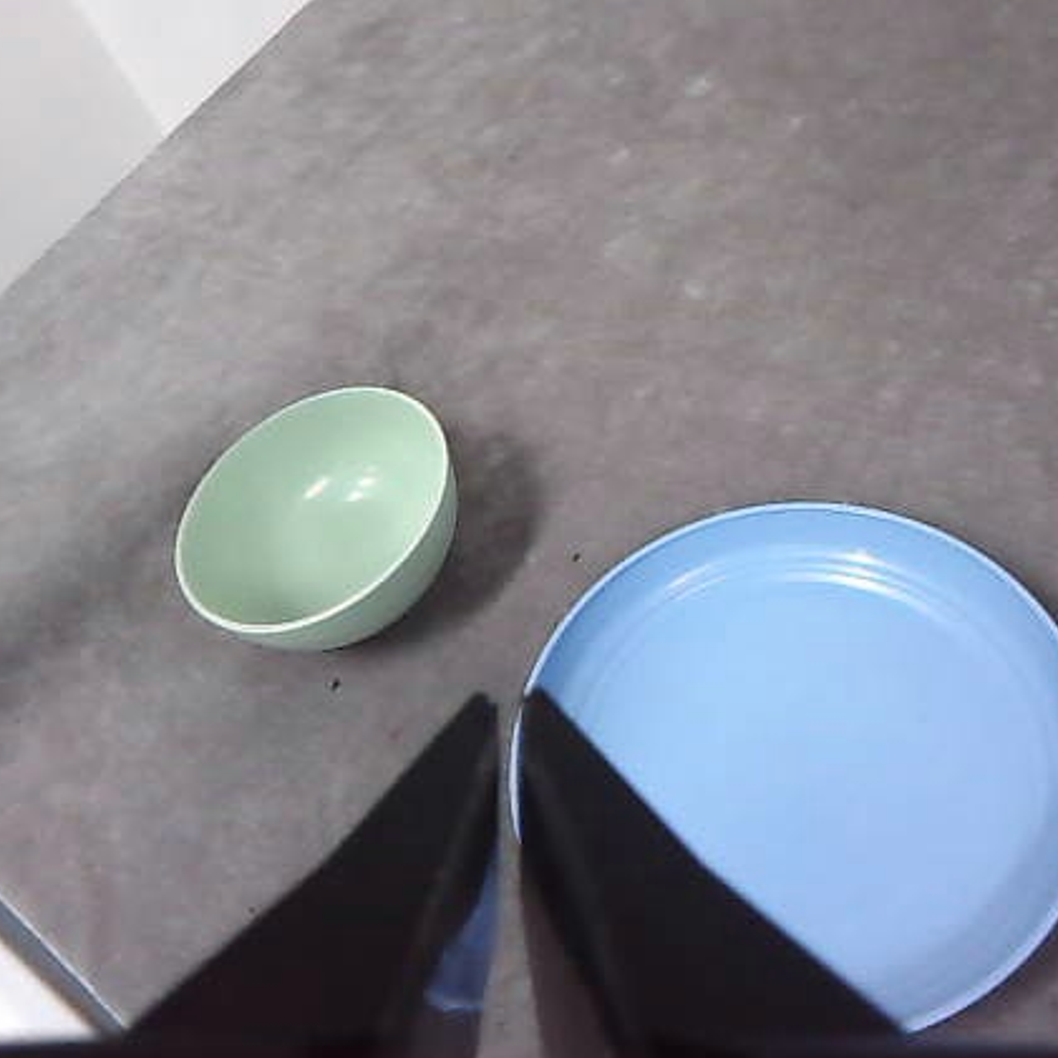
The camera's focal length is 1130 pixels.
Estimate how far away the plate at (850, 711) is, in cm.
39.6
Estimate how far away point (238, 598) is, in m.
0.534
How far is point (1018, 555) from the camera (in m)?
0.434
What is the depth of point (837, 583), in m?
0.446
